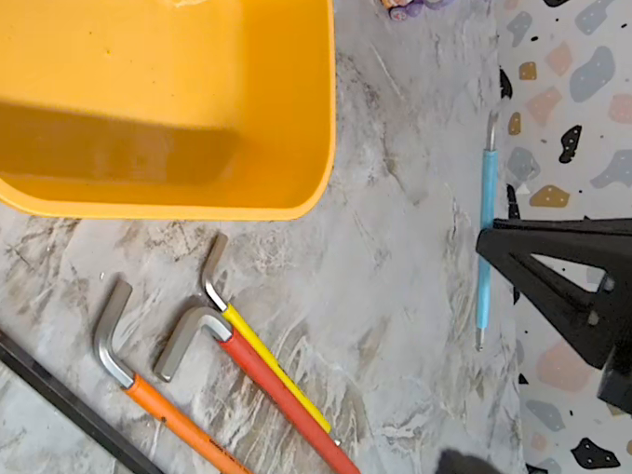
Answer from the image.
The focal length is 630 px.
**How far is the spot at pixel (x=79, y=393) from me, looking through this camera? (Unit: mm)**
303

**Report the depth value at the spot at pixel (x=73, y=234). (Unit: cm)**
29.6

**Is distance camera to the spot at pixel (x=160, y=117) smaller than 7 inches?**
No.

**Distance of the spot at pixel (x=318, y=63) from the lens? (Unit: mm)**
370

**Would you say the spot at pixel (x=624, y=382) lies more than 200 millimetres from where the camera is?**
Yes.

